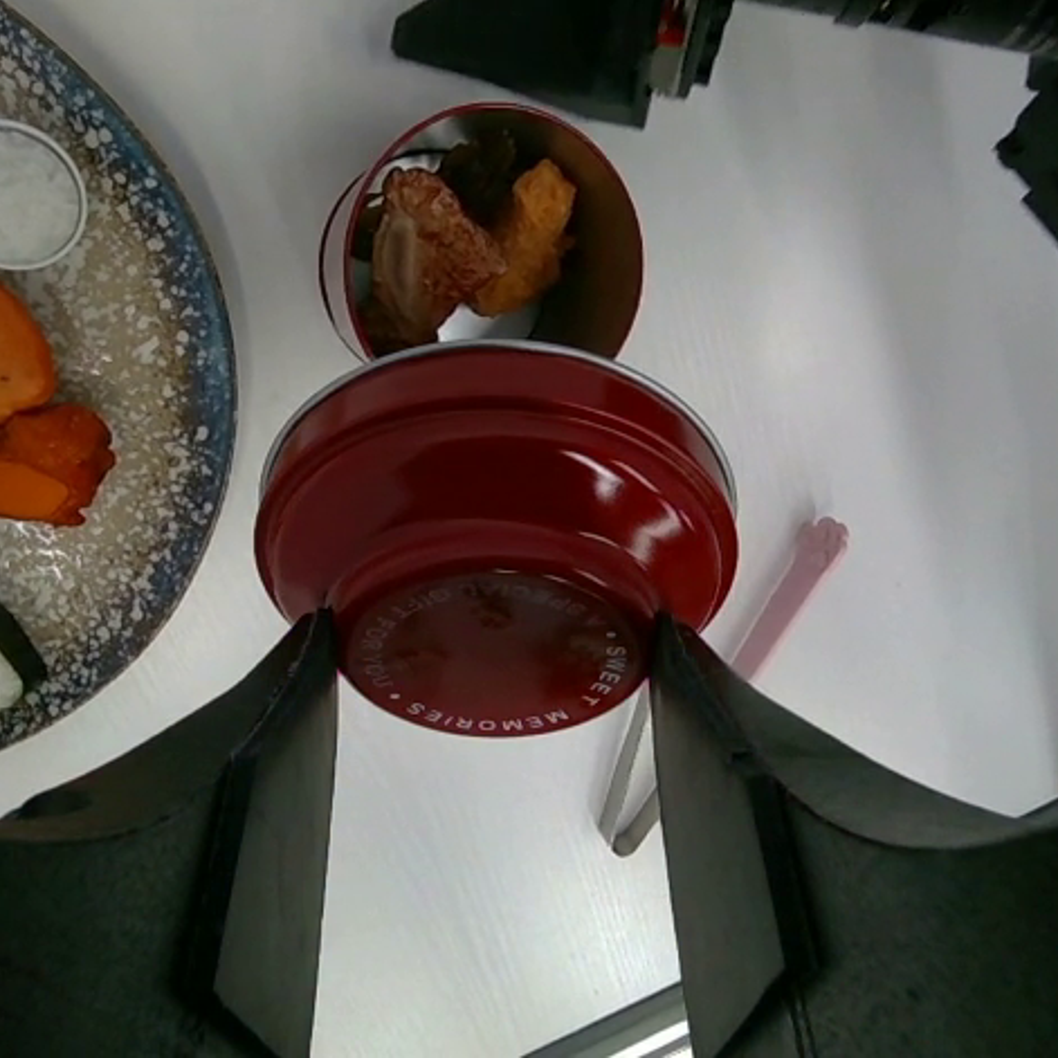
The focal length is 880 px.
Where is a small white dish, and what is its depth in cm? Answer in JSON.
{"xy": [5, 194], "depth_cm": 25.4}
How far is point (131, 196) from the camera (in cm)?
28.2
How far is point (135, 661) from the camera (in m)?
0.336
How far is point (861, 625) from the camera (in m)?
0.423
